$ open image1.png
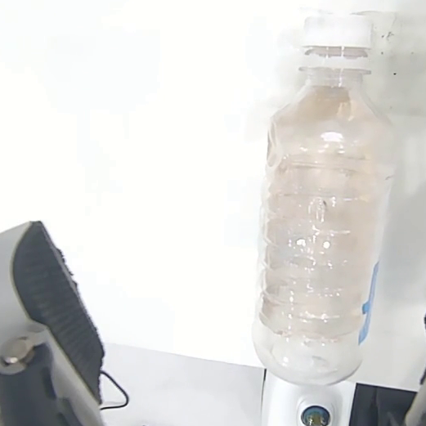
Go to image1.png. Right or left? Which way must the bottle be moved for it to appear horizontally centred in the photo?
Left.

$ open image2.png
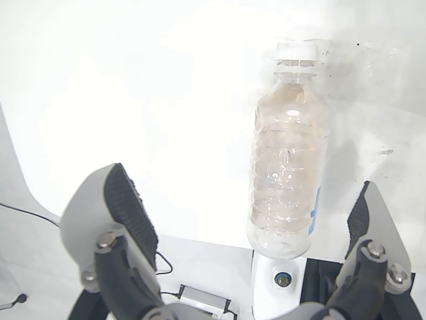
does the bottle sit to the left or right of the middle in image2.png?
Right.

